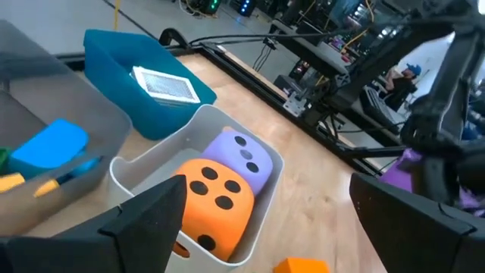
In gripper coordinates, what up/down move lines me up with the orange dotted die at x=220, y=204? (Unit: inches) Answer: 2.8 inches down
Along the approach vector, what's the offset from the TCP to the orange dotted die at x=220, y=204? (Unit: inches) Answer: ~3.3 inches
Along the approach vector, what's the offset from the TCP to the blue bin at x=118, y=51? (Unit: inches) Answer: ~13.3 inches
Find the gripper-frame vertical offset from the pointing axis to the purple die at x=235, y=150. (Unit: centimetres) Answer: 5.7 centimetres down
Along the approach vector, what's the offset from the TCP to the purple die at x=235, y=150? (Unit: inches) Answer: ~6.8 inches
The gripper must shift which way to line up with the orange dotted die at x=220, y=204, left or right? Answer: left
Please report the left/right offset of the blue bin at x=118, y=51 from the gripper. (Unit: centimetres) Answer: 22.3 centimetres left
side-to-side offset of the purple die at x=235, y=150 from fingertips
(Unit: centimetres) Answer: 2.2 centimetres left
